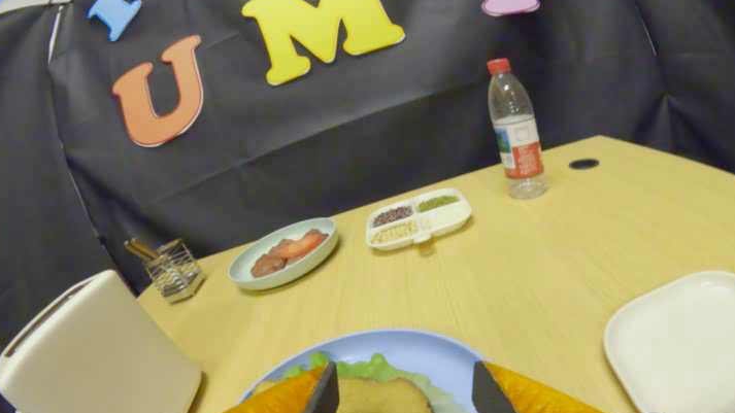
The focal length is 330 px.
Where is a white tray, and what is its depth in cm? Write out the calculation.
Position in the image: (438, 220)
Edge pixels: (365, 235), (469, 204)
Size in pixels = √((469 − 365)² + (235 − 204)²) = 109 px
True size ≈ 17.3 cm
Depth = focal length × true size / size in pixels = 330 × 17.3 / 109 = 52.4 cm
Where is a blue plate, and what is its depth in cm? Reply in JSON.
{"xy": [420, 351], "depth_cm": 23.2}
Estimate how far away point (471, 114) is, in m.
0.782
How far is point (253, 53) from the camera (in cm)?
66.9
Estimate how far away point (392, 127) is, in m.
0.777
